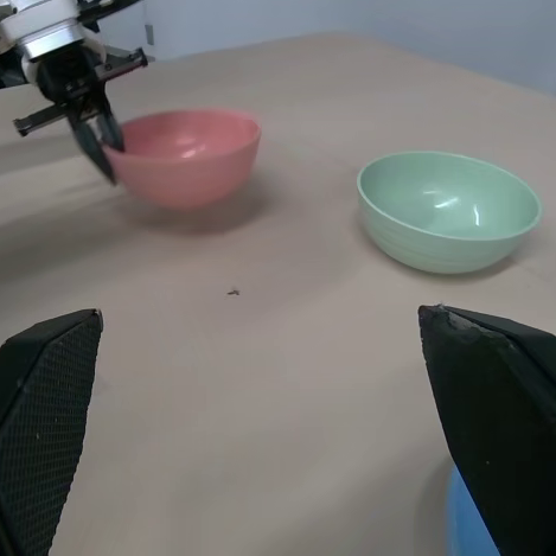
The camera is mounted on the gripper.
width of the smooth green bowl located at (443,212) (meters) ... 0.13
